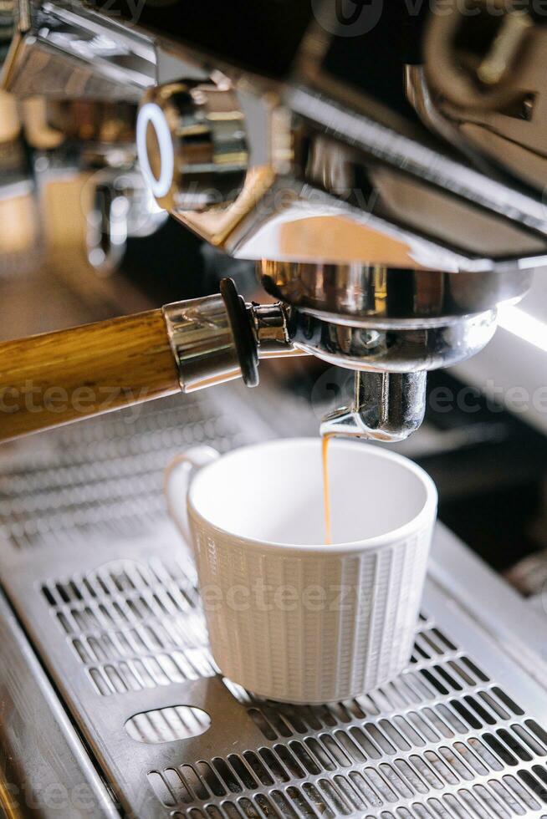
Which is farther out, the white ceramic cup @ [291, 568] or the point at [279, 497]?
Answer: point at [279, 497]
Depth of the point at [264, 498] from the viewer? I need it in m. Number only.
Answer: 0.489
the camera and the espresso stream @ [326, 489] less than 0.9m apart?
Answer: yep
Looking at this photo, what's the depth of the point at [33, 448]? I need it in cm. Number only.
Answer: 62.7
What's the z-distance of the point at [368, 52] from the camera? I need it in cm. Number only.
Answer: 33.6
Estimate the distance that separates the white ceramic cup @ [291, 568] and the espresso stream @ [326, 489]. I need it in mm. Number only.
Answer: 48
